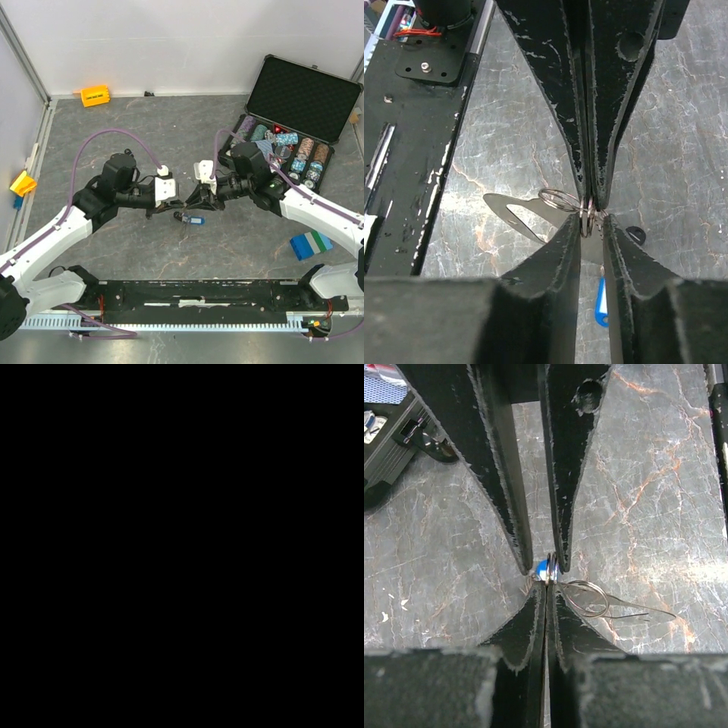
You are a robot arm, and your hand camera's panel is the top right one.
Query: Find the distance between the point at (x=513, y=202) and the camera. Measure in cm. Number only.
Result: 34.0
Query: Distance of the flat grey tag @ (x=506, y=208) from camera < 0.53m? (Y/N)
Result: Y
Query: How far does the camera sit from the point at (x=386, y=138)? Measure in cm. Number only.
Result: 37.1
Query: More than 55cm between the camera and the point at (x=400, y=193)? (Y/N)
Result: N
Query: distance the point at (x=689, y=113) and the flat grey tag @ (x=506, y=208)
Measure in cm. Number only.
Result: 23.3
